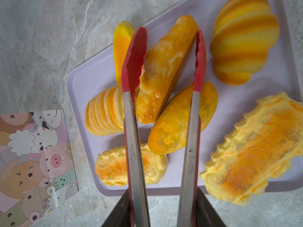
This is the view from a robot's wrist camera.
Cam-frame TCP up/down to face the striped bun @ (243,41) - up
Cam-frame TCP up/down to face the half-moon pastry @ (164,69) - up
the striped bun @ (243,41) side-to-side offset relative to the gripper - right: 0.085 m
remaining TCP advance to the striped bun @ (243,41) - 0.090 m
